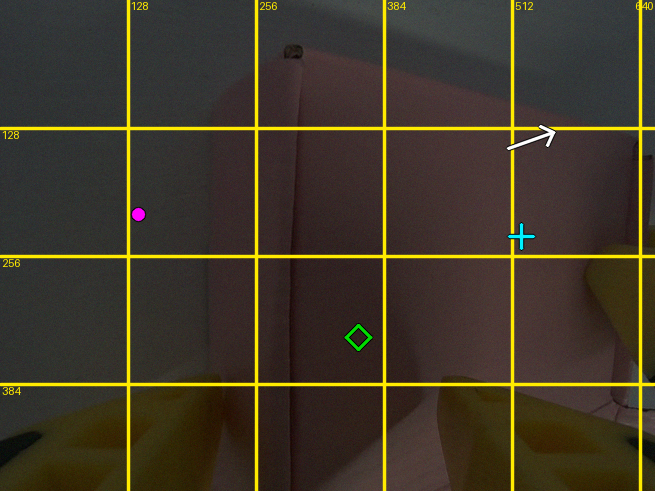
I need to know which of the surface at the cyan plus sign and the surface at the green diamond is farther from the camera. The surface at the cyan plus sign.
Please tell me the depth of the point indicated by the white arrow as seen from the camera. 13 cm.
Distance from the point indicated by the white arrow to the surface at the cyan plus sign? 4 cm.
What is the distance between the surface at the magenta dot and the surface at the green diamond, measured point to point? 6 cm.
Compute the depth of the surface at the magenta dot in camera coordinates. 9 cm.
